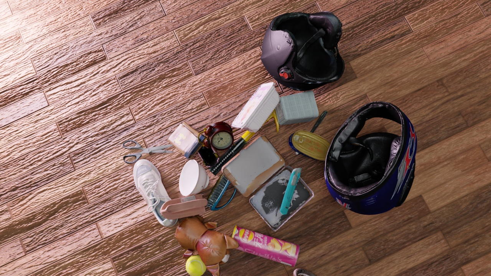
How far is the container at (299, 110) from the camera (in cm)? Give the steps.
Opposite edges: (276, 113), (316, 104)
True size parallel to the image plane: about 13.4 cm
Apparent size = sqrt((316 - 276)^2 + (113 - 104)^2) = 41 px
Focal length: about 350 px
Distance = focal length * true size / apparent size = 350 * 13.4 / 41 = 114.4 cm
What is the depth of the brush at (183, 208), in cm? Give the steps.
Opposite edges: (159, 212), (207, 202)
True size parallel to the image plane: about 15.0 cm
Apparent size = sqrt((207 - 159)^2 + (212 - 202)^2) = 49 px
Distance = focal length * true size / apparent size = 350 * 15.0 / 49 = 107.1 cm
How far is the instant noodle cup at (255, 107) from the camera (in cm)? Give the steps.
Opposite edges: (273, 82), (239, 128)
True size parallel to the image plane: about 18.1 cm
Apparent size = sqrt((273 - 239)^2 + (128 - 82)^2) = 57 px
Distance = focal length * true size / apparent size = 350 * 18.1 / 57 = 111.1 cm
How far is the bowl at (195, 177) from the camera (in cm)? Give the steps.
Opposite edges: (193, 159), (193, 194)
True size parallel to the image plane: about 11.4 cm
Apparent size = 194 - 159 = 35 px
Distance = focal length * true size / apparent size = 350 * 11.4 / 35 = 114.0 cm
